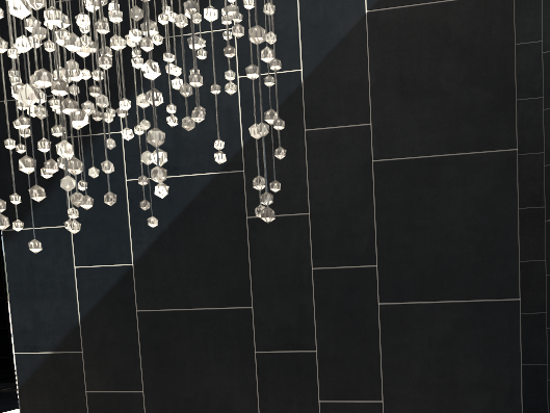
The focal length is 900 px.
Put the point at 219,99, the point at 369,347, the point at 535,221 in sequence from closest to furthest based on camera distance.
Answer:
the point at 535,221 → the point at 369,347 → the point at 219,99

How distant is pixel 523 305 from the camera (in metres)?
3.35

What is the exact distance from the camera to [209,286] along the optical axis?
3.87 meters

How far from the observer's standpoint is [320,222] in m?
3.69

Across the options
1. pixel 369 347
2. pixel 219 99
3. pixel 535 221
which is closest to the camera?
pixel 535 221

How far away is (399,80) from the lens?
3.59 m

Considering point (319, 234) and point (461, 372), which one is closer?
point (461, 372)

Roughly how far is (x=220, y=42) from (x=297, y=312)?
3.71ft

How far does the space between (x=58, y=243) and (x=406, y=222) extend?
5.24 ft

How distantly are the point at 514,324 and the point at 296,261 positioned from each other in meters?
0.92

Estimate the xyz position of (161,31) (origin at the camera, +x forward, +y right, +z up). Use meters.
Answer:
(4.00, -0.45, 0.69)

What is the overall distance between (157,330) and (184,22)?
1778mm

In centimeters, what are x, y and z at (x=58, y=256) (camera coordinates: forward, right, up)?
(417, -96, -23)

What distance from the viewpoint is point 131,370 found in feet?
13.1

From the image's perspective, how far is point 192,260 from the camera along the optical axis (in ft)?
12.8

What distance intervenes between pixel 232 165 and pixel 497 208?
3.66ft

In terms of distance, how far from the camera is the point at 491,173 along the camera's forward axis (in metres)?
3.43

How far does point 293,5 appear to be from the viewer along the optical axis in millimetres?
3774

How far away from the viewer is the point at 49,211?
419cm

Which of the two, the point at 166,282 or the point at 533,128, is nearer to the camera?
the point at 533,128

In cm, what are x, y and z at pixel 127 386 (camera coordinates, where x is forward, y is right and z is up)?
(401, -66, -80)

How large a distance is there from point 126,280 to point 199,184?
0.54 metres

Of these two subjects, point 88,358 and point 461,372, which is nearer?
point 461,372
